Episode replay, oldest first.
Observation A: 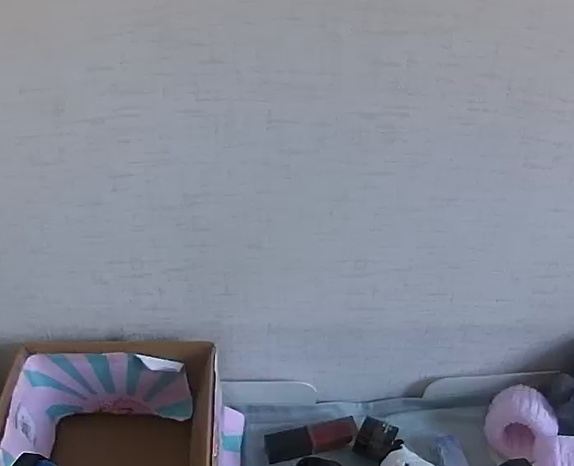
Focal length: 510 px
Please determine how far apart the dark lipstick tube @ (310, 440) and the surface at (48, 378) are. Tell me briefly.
Close to 24.3 cm.
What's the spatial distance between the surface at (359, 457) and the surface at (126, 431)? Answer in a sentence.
It's about 22.1 cm.
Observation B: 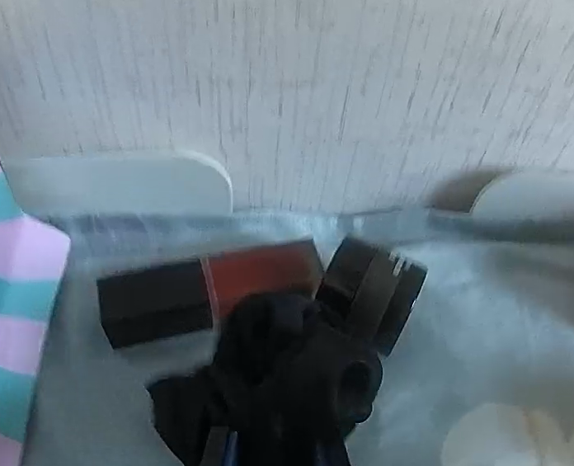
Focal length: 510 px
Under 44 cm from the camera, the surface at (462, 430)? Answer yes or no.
yes
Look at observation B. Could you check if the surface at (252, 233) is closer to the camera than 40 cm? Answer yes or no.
yes
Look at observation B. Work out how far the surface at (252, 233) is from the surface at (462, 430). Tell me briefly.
Approximately 12.8 cm.
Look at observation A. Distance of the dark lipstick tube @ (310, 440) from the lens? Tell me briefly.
About 43.2 cm from the camera.
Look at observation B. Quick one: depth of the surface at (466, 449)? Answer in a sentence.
I'd estimate 17.9 cm.
